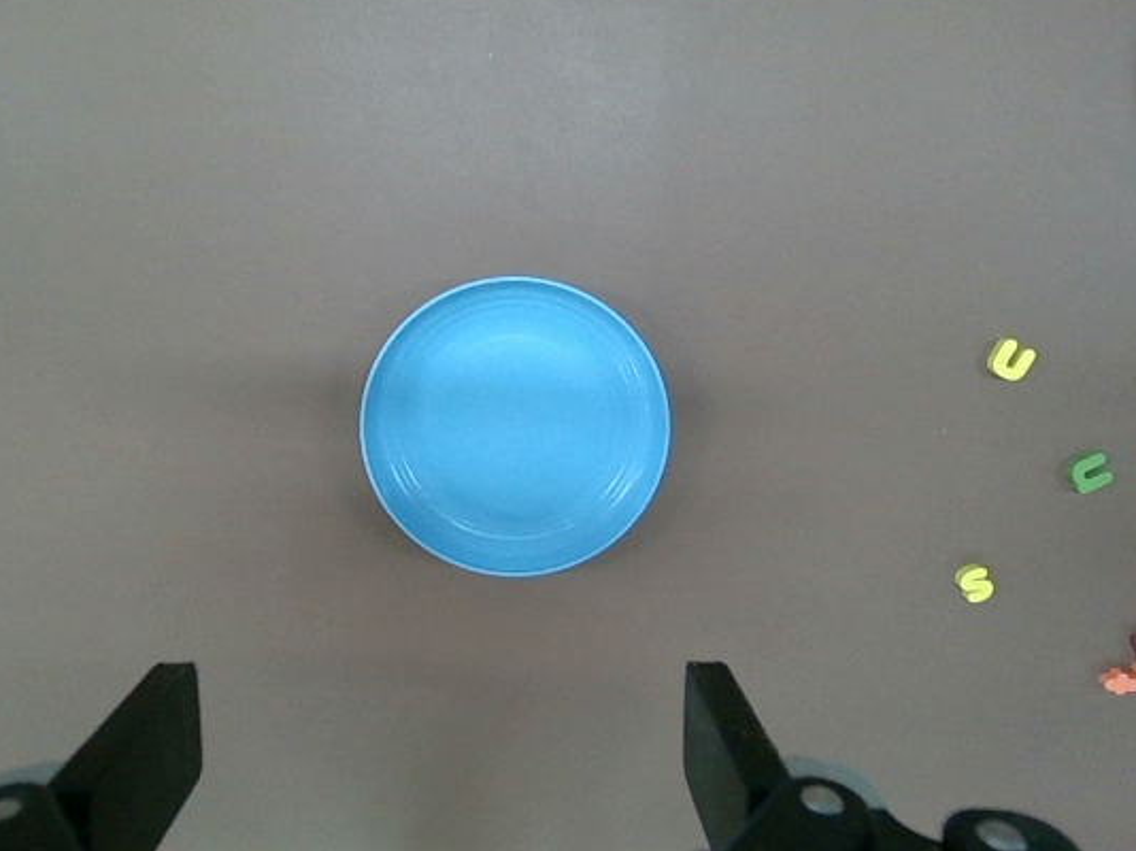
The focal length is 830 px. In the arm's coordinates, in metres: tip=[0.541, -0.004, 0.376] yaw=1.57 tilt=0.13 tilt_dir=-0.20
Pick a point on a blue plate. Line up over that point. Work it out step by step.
Blue plate: pixel (518, 426)
Spot straight below the gripper: (494, 339)
Gap right in the image ≈ 0.014 m
Gap up in the image ≈ -0.058 m
Image right, in the arm's axes = (cos(yaw), sin(yaw)) = (cos(1.57), sin(1.57)) = (0.001, 1.000)
Image up, in the arm's axes = (-sin(yaw), cos(yaw)) = (-1.000, 0.001)
Move = gap right * image right + gap up * image up = 0.014 * (0.001, 1.000) + (-0.058) * (-1.000, 0.001) = (0.058, 0.014) m
New position = tip + move = (0.541, -0.004) + (0.058, 0.014) = (0.599, 0.010) m
Distance to move = sqrt(0.058^2 + 0.014^2) = 0.060 m
Lined up before moving (within 0.02 m)? 0.060 >= 0.02, so no
